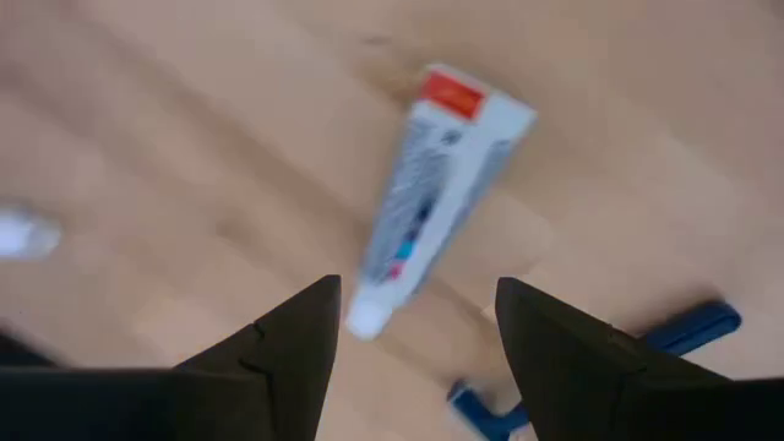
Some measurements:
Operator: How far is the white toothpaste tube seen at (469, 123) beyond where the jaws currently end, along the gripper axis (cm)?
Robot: 3.2 cm.
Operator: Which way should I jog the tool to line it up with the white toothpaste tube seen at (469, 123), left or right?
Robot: Right.
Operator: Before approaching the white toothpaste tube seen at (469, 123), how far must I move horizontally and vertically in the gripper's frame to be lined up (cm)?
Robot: 1.5 cm to the right, 4.1 cm up.
